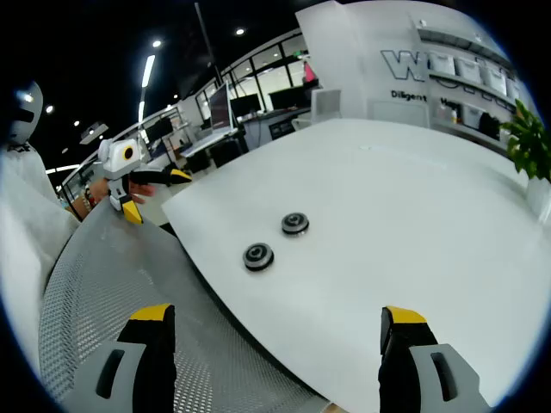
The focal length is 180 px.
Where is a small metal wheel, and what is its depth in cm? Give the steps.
Pixel: (259, 254)
Endpoints: (245, 263), (271, 250)
Apparent span = √((271 - 245)² + (263 - 250)²) = 29 px
Physical span ≈ 4.1 cm
Depth = focal length · physical span / apparent span = 180 · 4.1 / 29 = 25.4 cm
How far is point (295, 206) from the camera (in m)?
0.34
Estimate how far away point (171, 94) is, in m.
3.44
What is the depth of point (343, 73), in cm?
166.6
